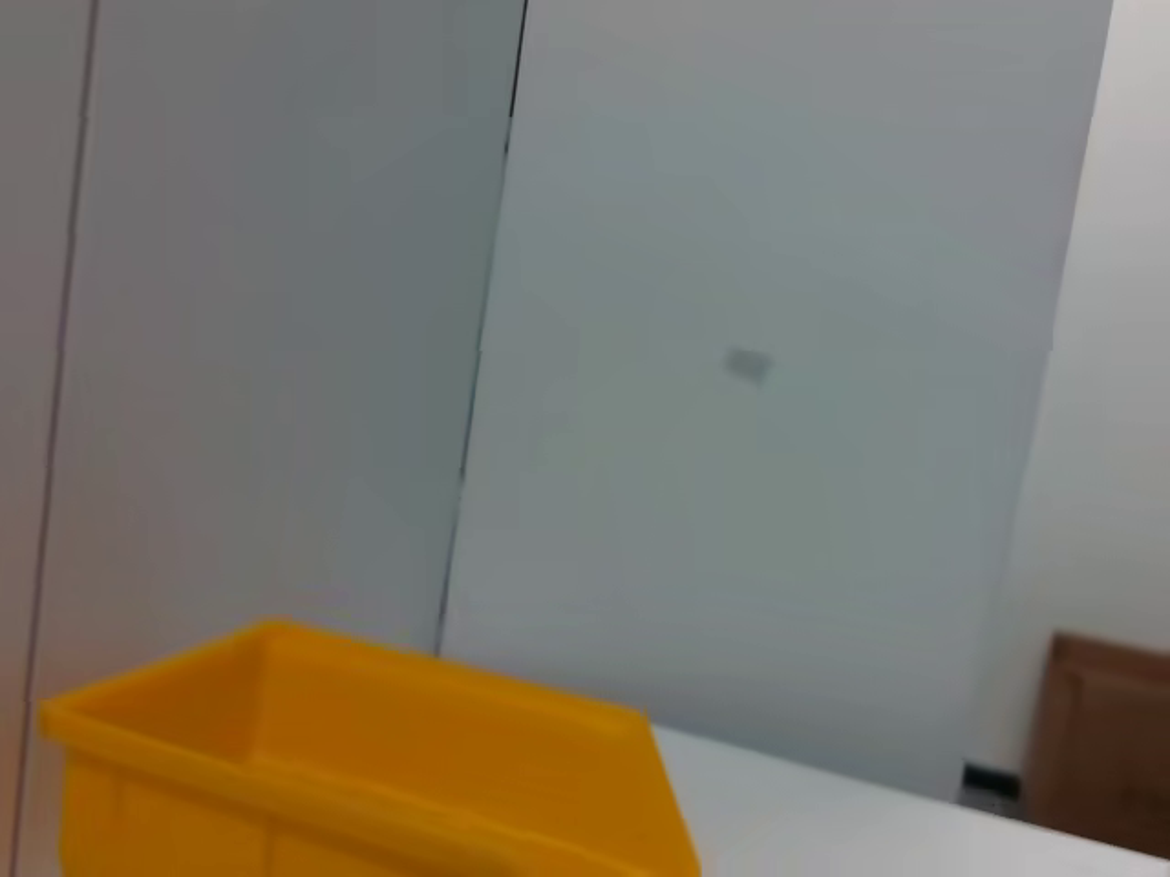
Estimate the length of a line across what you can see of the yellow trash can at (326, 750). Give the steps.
Actual size ≈ 22.0 cm
Edge pixels: (68, 750), (655, 750)
Size in the image = 655 - 68 = 587 px
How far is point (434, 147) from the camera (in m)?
0.708
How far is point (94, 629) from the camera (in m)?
0.489
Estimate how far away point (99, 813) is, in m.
0.388
